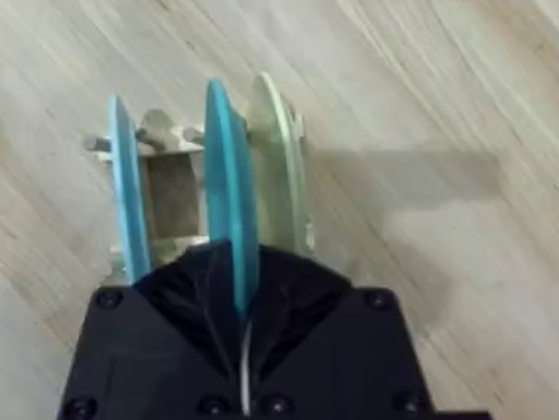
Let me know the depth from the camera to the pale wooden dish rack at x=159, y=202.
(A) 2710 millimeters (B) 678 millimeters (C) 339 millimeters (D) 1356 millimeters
(C)
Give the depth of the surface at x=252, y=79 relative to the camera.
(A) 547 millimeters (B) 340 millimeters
(B)
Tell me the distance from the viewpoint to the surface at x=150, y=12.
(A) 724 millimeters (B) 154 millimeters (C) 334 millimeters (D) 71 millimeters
(C)
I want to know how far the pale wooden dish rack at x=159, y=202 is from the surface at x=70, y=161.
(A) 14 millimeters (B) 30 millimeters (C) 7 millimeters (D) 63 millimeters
(D)
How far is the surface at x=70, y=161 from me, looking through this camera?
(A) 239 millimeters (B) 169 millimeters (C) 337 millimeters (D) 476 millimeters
(C)
